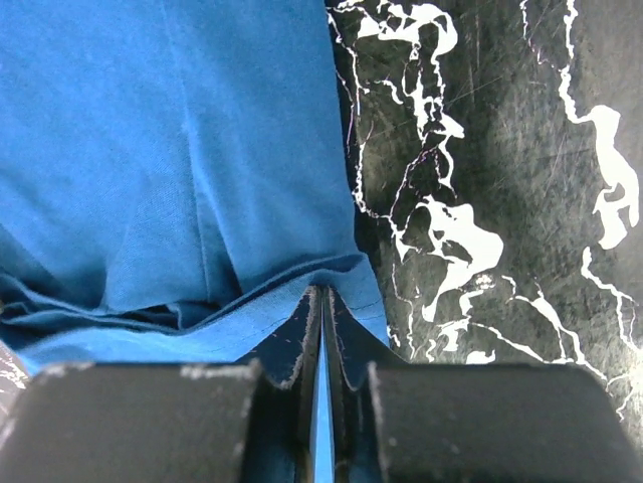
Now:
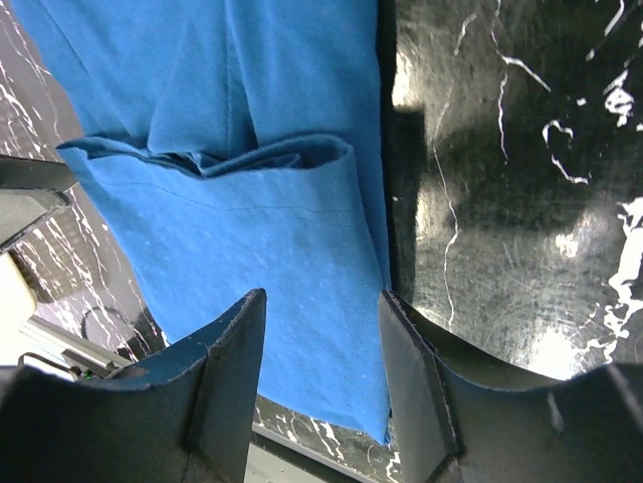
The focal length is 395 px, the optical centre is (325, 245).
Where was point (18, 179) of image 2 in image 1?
out of view
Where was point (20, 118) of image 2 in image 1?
out of view
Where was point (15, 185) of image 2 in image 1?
out of view
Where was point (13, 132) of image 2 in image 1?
out of view
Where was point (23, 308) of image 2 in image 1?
out of view
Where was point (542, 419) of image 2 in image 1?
on the gripper
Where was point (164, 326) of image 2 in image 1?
out of view
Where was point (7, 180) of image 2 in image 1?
out of view
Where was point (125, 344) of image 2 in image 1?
out of view
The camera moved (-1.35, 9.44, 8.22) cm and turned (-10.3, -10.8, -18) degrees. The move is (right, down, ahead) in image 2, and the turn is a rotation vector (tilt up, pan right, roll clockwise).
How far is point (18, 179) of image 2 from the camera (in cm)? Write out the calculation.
Same point in image 1: out of view, so can't triangulate
Depth by eye ≈ 27.4 cm
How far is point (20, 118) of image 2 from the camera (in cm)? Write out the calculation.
Same point in image 1: out of view, so can't triangulate
Depth by eye ≈ 30.6 cm
